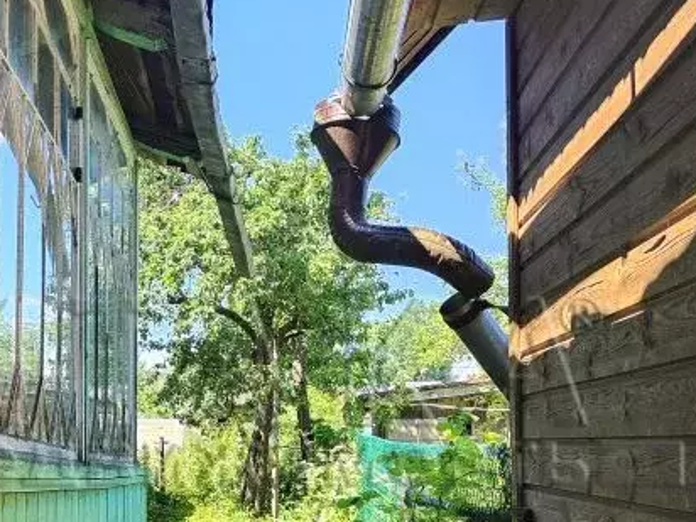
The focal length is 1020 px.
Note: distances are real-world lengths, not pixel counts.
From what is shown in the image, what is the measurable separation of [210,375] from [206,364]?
0.22m

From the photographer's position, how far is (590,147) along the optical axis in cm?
283

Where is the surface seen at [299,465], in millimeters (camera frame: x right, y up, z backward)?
(-741, -3155, -15583)

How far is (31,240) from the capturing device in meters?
3.03

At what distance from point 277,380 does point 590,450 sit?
13.5 metres

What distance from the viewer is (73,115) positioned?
3.90m

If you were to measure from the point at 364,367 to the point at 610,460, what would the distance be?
1489 centimetres

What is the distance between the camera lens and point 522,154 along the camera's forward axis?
3604mm

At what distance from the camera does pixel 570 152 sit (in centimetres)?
303

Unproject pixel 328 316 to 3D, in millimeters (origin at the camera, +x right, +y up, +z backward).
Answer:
(-333, -892, -16061)

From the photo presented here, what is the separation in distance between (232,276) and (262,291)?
0.59m

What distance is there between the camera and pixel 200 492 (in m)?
17.1

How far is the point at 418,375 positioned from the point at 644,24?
30.9 meters

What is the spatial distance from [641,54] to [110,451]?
3.09m

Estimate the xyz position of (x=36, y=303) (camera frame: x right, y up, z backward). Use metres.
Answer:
(-0.96, -0.13, -3.06)

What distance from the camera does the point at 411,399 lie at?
1801 centimetres

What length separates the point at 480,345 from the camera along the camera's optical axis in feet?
14.2

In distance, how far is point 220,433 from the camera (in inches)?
671
